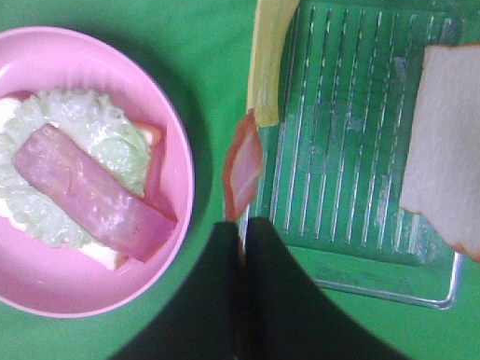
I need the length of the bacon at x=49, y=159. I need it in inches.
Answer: about 4.8 in
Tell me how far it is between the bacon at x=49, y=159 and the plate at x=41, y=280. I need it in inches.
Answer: about 4.0 in
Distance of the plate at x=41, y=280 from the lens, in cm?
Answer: about 36.3 cm
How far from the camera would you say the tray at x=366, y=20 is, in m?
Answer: about 0.320 m
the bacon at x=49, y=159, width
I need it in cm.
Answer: about 4.4 cm
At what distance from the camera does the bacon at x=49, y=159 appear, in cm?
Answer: about 33.4 cm
